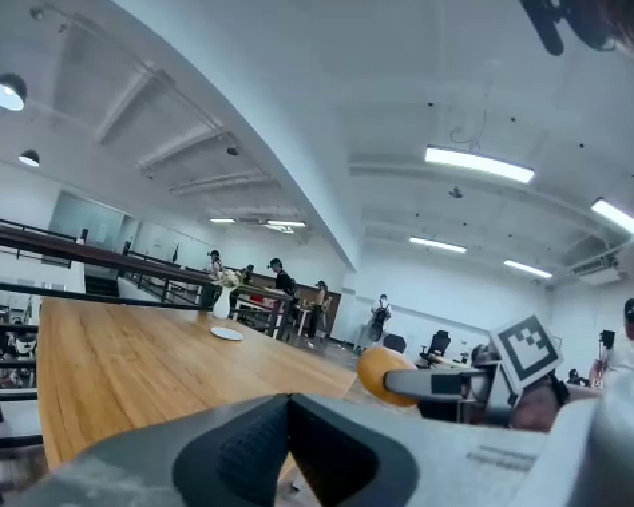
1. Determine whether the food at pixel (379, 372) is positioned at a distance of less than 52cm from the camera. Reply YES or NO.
YES
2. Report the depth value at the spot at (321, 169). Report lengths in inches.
roughly 105.2in
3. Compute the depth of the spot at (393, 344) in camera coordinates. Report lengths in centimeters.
roughly 360.6cm
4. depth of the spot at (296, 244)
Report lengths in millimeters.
roughly 6218mm
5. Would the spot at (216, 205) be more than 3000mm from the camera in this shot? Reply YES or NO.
YES
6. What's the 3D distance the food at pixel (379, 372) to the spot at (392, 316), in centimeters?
roughly 549.3cm
